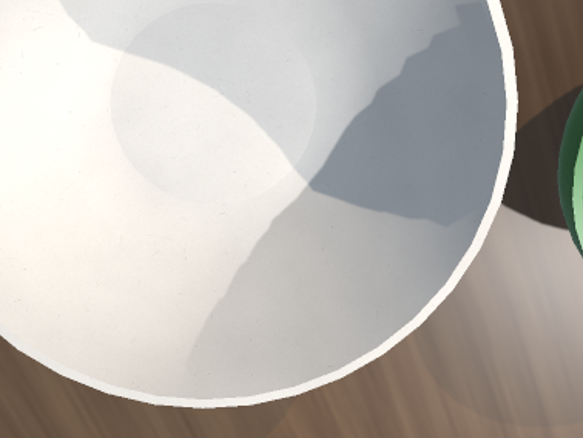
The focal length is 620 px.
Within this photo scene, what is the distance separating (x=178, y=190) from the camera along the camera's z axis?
0.210 m

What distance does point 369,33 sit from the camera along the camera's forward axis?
188mm

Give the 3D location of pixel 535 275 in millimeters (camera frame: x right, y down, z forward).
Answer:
(92, 21, 241)

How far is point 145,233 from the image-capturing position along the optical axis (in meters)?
0.210

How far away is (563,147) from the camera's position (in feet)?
0.626

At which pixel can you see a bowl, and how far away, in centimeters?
(201, 99), 19.9 centimeters

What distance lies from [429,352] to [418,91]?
0.110 m

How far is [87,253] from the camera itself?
199mm

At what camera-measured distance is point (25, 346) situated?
0.175 meters

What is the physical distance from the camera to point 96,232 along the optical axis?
0.202m

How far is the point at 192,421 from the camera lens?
25.0 cm

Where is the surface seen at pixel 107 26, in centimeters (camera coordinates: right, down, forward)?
(-5.8, -6.0, 18.7)
